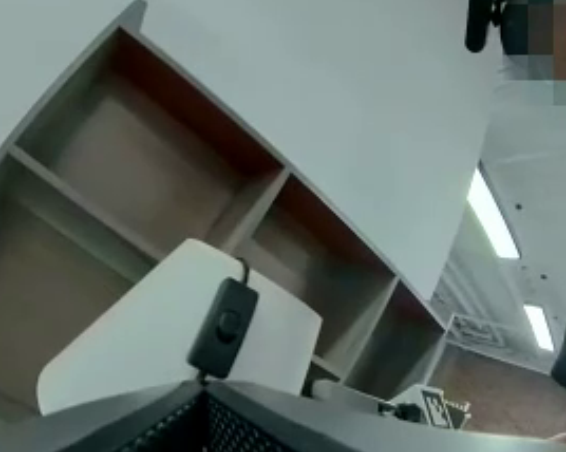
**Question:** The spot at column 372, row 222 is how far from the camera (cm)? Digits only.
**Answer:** 76.0

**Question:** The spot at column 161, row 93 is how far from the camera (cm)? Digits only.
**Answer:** 43.9

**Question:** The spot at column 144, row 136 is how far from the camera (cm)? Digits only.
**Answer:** 46.7

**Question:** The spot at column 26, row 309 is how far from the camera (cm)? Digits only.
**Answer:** 36.7

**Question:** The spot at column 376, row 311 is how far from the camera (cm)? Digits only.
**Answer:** 56.9

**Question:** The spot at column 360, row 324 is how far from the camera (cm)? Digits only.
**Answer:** 57.7

